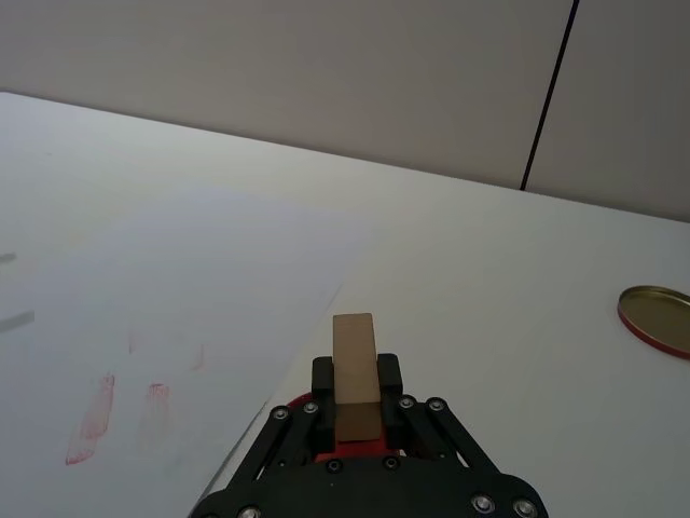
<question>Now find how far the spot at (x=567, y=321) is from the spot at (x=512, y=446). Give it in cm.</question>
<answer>~11.1 cm.</answer>
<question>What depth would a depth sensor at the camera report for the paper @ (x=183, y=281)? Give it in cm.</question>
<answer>~31.3 cm.</answer>
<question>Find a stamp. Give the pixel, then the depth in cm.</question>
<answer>(x=356, y=372), 16.9 cm</answer>
